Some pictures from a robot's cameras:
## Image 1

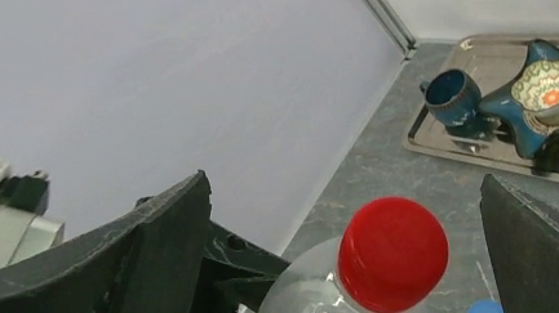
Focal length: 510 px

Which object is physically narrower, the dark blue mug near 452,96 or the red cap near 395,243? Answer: red cap
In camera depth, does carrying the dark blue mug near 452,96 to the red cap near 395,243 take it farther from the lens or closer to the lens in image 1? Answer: closer
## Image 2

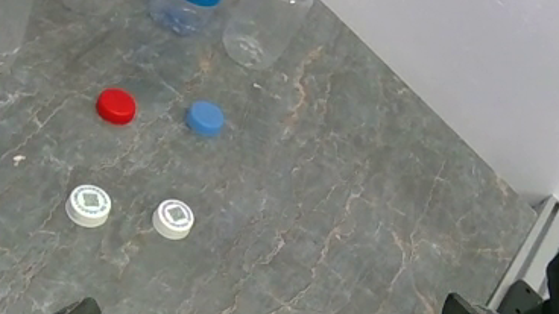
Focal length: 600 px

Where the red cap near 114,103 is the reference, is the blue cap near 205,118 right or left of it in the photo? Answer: right
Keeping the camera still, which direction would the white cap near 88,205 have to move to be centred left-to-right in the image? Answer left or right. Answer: right
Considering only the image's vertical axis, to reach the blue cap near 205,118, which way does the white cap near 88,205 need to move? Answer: up
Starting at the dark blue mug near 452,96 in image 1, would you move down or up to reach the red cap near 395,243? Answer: down
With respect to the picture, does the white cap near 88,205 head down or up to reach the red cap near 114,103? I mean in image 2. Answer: up
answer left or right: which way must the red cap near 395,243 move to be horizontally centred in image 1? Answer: left
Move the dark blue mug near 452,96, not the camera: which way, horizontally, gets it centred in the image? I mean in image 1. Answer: left
